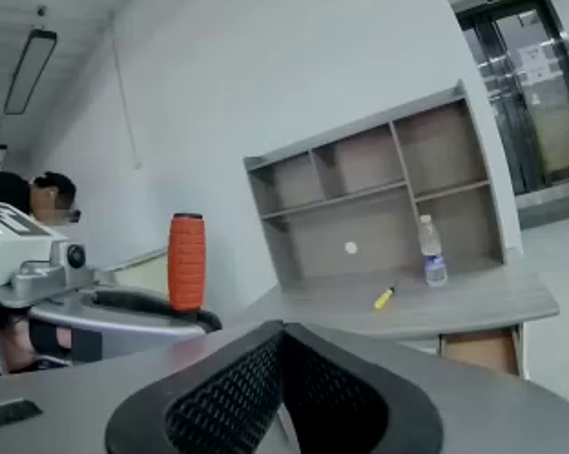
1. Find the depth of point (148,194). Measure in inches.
66.7 in, roughly.
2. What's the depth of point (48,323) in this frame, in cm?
12.7 cm, roughly.
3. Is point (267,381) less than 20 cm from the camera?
yes
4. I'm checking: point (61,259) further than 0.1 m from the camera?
yes
